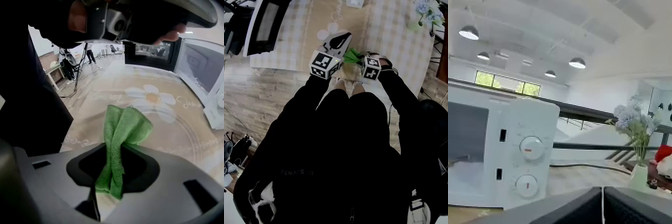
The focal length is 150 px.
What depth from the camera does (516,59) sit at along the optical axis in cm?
615.2

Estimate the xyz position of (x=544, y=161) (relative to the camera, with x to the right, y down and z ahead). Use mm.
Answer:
(-31, 92, 282)

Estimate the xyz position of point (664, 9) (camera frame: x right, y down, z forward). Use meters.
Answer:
(2.155, -2.359, 2.410)

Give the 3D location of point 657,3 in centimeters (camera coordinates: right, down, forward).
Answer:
(193.2, -241.1, 235.8)

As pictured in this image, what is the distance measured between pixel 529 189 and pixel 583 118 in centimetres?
63.0

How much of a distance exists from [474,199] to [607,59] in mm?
5194

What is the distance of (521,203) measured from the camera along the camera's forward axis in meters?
0.278

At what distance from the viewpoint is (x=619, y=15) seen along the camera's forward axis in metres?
3.256

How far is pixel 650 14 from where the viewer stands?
2790 millimetres

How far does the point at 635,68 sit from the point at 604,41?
1.594m

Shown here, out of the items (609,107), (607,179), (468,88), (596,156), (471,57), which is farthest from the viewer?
(471,57)

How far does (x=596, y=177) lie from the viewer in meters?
0.561

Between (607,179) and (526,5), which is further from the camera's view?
(526,5)

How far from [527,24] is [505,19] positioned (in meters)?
0.724

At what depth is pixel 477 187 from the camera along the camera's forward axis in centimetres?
31.0

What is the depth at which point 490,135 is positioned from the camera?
27.8 cm

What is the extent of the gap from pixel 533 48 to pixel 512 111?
20.357ft

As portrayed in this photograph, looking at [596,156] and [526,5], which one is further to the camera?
[526,5]

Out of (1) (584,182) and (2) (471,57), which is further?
(2) (471,57)

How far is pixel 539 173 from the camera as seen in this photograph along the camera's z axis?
0.926 ft

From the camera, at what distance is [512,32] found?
5.008 m

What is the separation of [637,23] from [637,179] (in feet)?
13.458

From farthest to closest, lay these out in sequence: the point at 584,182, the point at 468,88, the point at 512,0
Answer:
1. the point at 512,0
2. the point at 584,182
3. the point at 468,88
